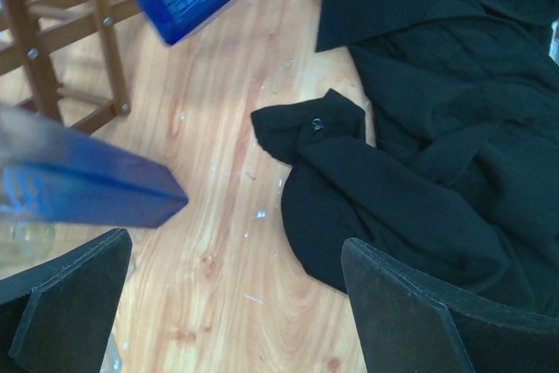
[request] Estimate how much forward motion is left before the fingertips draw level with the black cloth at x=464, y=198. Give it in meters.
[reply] Approx. 0.118 m.
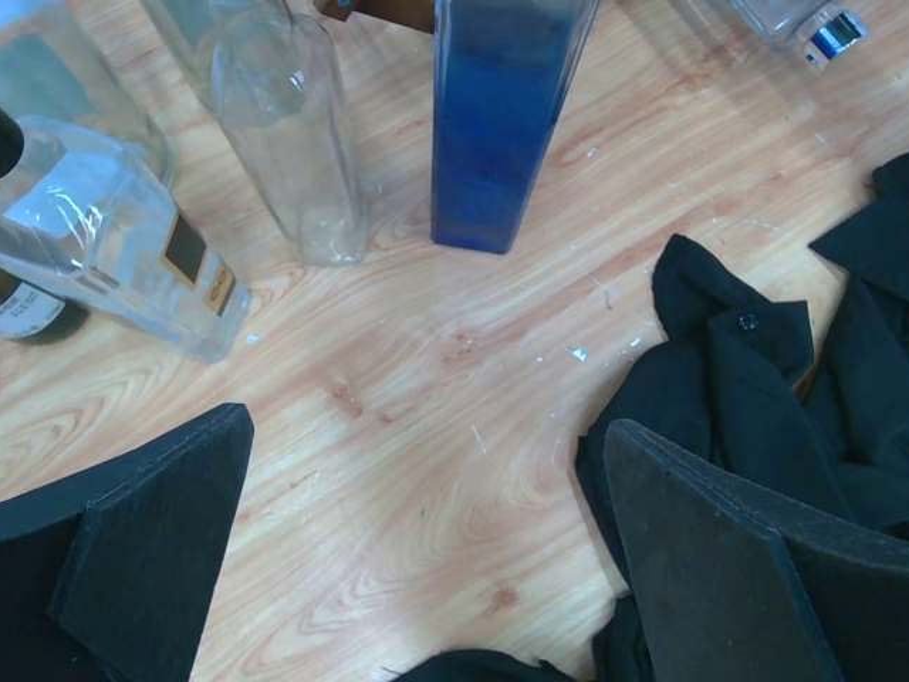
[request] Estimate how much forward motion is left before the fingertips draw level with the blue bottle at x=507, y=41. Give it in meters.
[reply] Approx. 0.168 m.
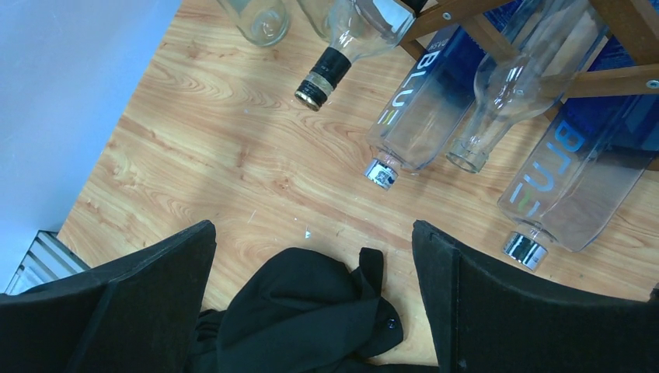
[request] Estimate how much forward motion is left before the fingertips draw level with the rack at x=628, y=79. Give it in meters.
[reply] Approx. 0.123 m.
